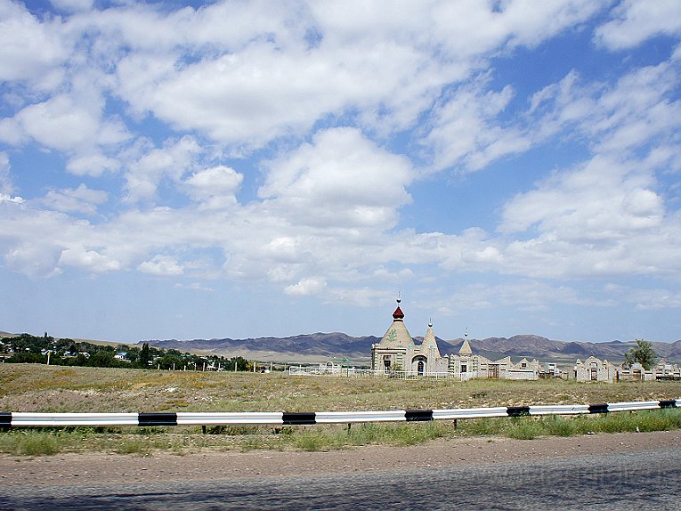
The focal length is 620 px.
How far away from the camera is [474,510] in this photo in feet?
24.1

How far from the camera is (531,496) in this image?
325 inches

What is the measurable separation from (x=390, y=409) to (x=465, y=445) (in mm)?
10755

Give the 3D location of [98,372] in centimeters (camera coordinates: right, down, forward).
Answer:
(-2010, 975, 5169)

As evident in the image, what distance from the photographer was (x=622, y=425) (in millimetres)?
17714

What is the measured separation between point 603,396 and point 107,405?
2405 cm

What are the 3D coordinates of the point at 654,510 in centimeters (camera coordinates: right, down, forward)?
(378, 308, 748)

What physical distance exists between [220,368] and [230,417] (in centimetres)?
6298

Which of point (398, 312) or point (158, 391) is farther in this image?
point (398, 312)

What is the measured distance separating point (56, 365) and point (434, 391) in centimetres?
4571

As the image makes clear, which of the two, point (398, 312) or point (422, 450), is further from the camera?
point (398, 312)

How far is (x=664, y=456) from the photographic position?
12468 mm

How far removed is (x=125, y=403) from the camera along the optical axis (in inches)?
1208

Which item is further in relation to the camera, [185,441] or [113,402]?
[113,402]

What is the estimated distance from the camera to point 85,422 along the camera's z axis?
13.3m

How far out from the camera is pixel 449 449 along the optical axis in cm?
1367

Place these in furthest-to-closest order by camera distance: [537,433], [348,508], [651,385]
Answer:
[651,385]
[537,433]
[348,508]

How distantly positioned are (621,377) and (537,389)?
18.7 metres

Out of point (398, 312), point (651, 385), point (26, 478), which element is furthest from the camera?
point (398, 312)

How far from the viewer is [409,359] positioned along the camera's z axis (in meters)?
59.4

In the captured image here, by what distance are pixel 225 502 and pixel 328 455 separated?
194 inches

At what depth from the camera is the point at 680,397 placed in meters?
30.9

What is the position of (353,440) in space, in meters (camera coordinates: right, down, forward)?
(0.31, 4.24, 14.26)
